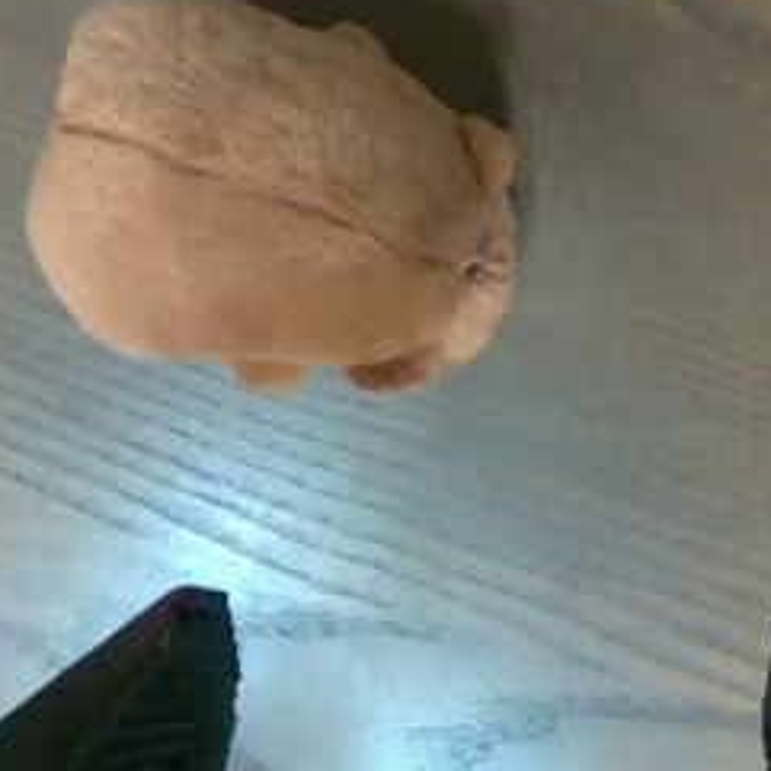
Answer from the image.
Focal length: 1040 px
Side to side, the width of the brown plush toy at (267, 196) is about ten centimetres.
